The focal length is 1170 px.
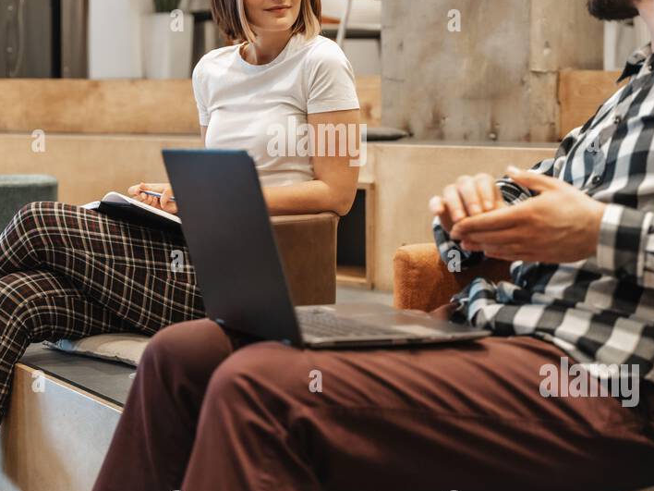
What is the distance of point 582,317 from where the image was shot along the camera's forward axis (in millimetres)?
1556

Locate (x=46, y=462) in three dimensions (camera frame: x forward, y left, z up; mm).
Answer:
(2432, 578, -447)

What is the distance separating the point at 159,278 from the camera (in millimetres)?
2500

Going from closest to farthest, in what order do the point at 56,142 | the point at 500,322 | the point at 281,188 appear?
the point at 500,322 → the point at 281,188 → the point at 56,142

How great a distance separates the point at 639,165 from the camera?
1.58m

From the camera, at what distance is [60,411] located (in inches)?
92.6

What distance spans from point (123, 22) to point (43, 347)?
4910 millimetres

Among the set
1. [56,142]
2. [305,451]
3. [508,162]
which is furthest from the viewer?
[56,142]

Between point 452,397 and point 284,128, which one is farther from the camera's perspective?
point 284,128

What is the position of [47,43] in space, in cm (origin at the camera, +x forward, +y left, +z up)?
(650, 157, 113)

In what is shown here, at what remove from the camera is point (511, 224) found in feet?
4.89

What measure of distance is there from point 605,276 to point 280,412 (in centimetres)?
51

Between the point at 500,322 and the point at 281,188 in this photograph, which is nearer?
the point at 500,322

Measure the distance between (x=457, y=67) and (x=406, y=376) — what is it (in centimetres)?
288

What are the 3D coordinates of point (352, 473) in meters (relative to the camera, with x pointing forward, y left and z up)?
(1.40, -0.03, -0.27)

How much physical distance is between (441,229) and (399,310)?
22cm

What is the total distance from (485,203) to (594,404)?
30 cm

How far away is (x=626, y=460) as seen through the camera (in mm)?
1508

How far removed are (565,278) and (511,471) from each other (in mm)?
301

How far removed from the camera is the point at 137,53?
7362 millimetres

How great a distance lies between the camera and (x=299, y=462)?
1.35 metres

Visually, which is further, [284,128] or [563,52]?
[563,52]

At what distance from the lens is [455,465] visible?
4.73 ft
